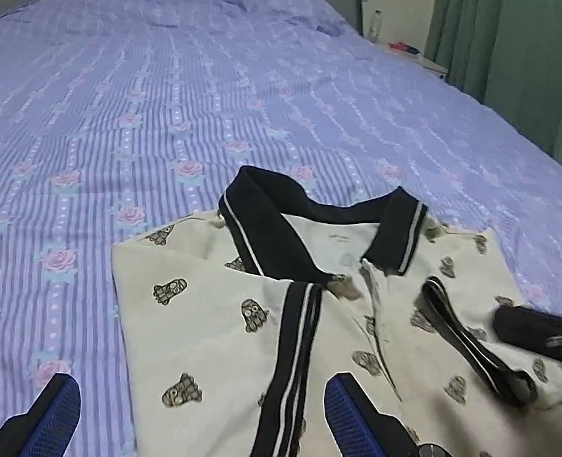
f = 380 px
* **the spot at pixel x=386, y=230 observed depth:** 29.5 cm.
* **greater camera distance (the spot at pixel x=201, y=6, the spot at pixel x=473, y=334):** The spot at pixel x=201, y=6.
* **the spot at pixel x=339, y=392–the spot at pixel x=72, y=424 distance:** 8.3 cm.
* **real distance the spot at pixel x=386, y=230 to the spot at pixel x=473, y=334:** 10.6 cm.
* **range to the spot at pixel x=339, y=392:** 10.7 cm.
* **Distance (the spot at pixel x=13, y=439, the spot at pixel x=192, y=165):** 28.3 cm.
